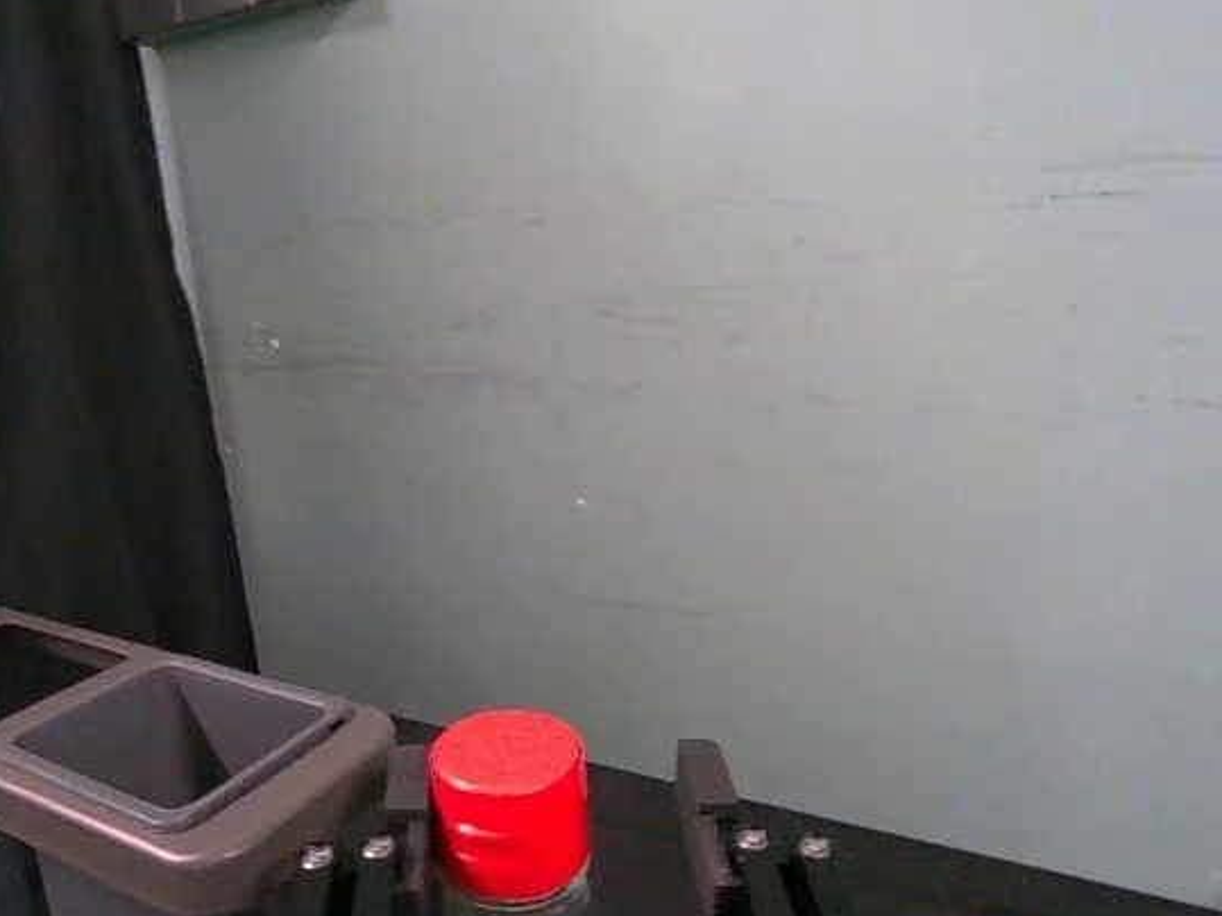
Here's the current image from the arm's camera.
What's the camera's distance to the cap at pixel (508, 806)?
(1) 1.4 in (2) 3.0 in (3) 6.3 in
(3) 6.3 in

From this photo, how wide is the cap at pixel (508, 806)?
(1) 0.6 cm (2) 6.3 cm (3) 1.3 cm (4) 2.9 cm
(4) 2.9 cm

